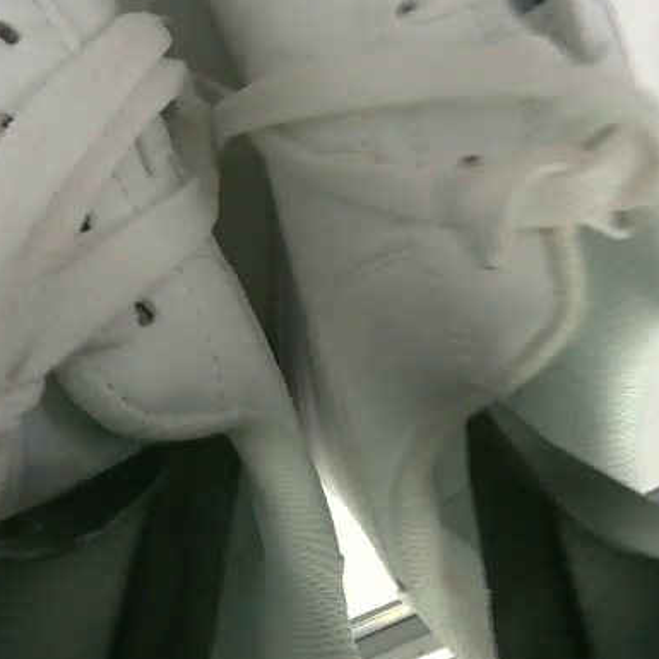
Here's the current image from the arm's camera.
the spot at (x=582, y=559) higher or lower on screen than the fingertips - lower
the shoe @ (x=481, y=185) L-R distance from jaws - 0.019 m to the right
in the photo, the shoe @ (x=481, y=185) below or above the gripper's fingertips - above
